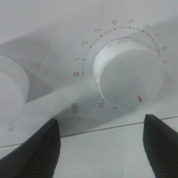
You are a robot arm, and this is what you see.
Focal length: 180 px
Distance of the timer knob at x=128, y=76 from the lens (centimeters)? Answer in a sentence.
The timer knob at x=128, y=76 lies at roughly 9.4 cm from the camera.

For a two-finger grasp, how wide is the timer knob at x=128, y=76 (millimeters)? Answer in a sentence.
The timer knob at x=128, y=76 measures 34 mm across.

